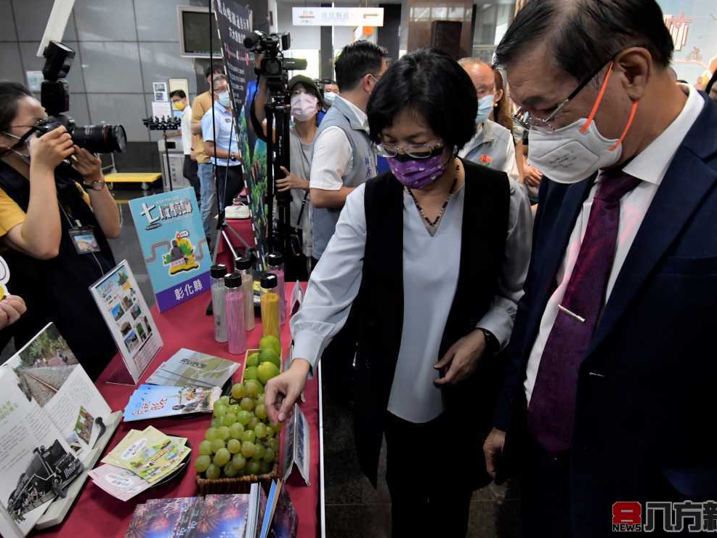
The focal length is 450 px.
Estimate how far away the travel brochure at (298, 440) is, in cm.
96.8
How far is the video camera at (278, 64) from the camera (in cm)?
189.2
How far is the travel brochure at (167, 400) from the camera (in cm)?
114.1
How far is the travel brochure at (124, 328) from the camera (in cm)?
126.3
